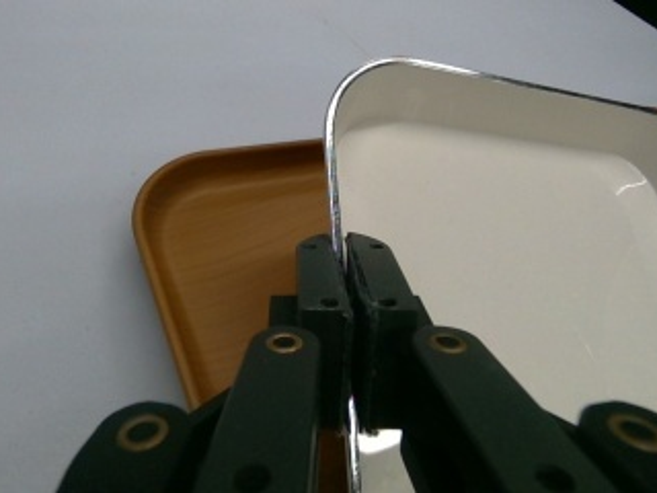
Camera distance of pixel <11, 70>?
7.1 inches
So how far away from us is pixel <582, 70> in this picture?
14.8 inches
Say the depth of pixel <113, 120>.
7.1 inches
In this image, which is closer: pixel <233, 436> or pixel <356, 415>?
Pixel <233, 436>
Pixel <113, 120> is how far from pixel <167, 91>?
1.3 inches
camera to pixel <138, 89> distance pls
7.8 inches
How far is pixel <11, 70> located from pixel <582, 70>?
15.7 inches
